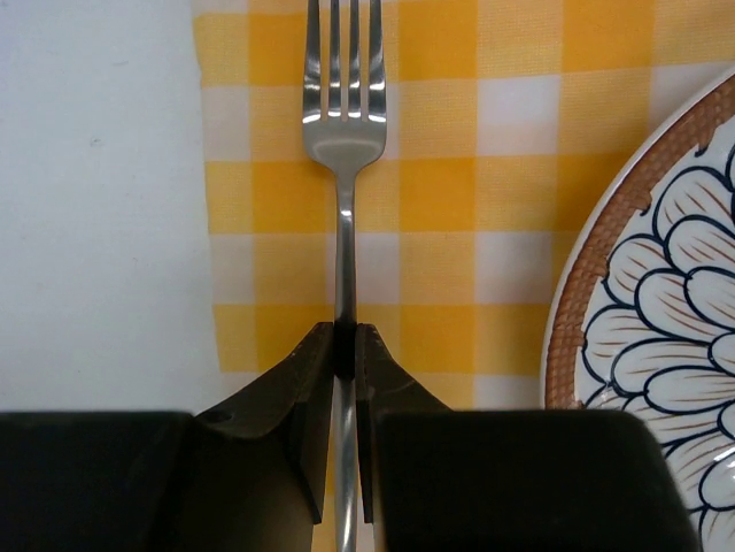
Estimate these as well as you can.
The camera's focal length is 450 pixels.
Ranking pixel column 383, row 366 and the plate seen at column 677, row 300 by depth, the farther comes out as the plate seen at column 677, row 300.
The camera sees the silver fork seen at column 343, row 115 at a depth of 15cm.
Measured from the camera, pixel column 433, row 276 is 16cm away.
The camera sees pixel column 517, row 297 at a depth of 15cm.
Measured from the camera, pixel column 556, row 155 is 14cm away.
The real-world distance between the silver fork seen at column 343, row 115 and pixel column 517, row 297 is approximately 8cm.
